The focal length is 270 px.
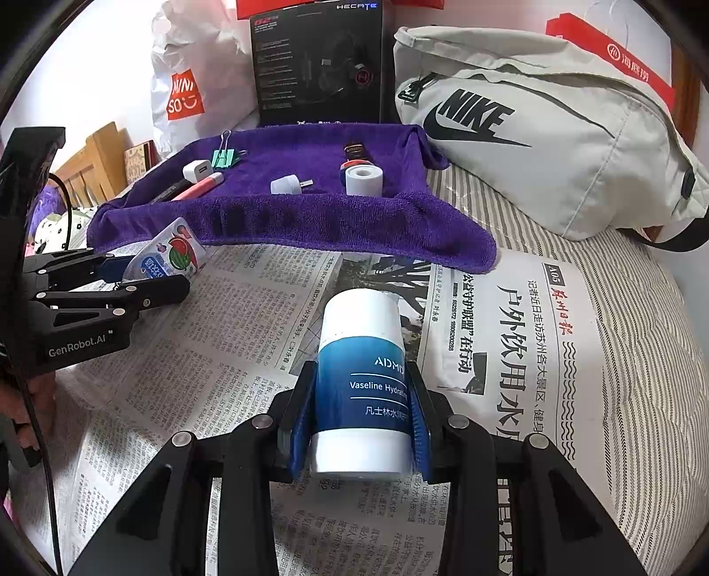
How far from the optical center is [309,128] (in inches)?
11.82

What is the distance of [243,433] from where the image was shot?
0.07 metres

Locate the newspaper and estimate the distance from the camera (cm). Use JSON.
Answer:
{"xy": [231, 336], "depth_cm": 14.1}

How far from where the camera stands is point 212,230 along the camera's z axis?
0.602ft

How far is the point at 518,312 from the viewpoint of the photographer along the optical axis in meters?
0.14

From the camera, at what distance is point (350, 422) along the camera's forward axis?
0.08m

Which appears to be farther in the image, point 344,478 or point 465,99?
point 465,99

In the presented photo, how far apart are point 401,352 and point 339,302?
0.03m

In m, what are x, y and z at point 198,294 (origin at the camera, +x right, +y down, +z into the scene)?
(-0.110, -0.005, 0.162)

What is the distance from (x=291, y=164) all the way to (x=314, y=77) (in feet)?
0.58

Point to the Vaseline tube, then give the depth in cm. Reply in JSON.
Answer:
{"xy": [361, 385], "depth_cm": 9.1}

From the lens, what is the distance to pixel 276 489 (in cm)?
8.6

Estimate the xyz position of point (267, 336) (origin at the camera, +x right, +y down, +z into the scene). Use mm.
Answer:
(-51, 19, 142)

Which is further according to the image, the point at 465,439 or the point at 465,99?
the point at 465,99

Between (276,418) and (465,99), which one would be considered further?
(465,99)

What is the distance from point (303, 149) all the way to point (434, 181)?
0.17 metres

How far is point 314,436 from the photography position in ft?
0.29

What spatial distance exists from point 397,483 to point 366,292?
0.262 ft

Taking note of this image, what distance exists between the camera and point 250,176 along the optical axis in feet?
0.88
